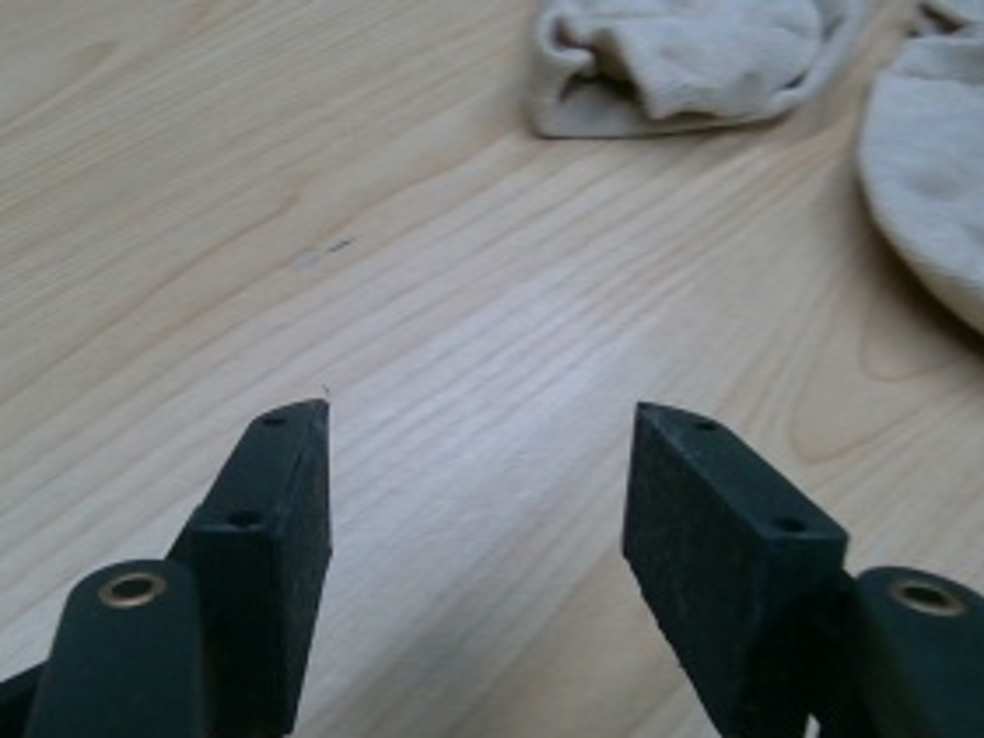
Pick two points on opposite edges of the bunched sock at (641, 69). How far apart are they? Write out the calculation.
Real size: about 8.6 cm
Edges: (534, 69), (835, 69)
Size in the image = 835 - 534 = 301 px
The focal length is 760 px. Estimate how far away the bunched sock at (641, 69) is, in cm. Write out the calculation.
Distance from the camera = focal length * real size / size in the image = 760 * 8.6 / 301 = 21.7 cm
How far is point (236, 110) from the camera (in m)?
0.21
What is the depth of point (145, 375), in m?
0.16
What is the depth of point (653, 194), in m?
0.20
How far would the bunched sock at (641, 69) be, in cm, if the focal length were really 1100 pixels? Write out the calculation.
Distance from the camera = focal length * real size / size in the image = 1100 * 8.6 / 301 = 31.4 cm
